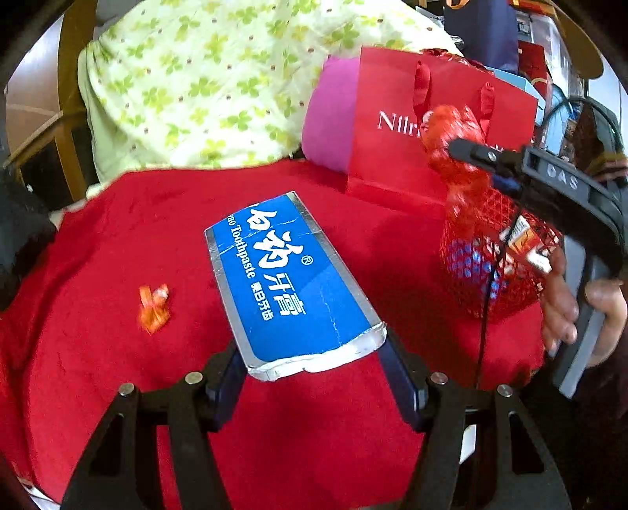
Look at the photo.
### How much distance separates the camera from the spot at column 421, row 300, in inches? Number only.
11.8

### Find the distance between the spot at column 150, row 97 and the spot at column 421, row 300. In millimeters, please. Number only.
1104

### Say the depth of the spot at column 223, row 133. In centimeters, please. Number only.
76.2

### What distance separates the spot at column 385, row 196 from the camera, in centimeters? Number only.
45.2

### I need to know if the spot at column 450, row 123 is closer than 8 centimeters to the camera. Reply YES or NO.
NO.

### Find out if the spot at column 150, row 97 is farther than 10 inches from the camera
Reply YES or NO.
YES.

